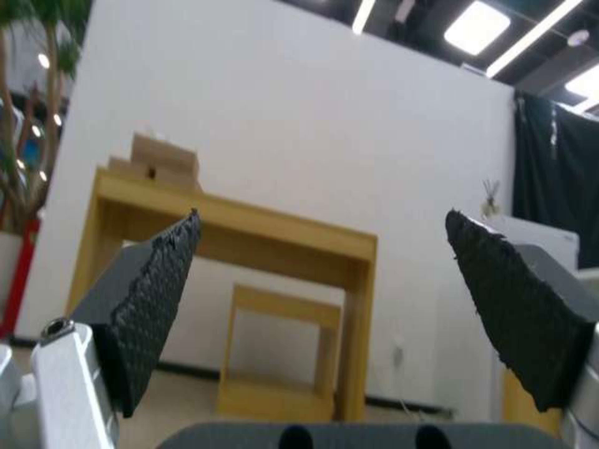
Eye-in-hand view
Please tell me the depth of the point at (529,166) as seen from the camera. In m, please. Number only. -> 2.45
Which would the camera see as farther away: the point at (58,226) or the point at (360,399)? -> point at (58,226)
Which is nearer in depth, the point at (427,63) or the point at (17,289)? -> point at (17,289)
what depth is the point at (408,391) at
In m, please. Number only. -> 2.10
Distance, the point at (408,391) to the point at (291,29) in m? Number only. -> 2.13
Tell me how far into the scene the point at (291,29) sits, measured from the camera. In m, please. Number only. -> 2.23
Work out how far the point at (360,399) is from the point at (58,226). In m, please. Number only. -> 1.90
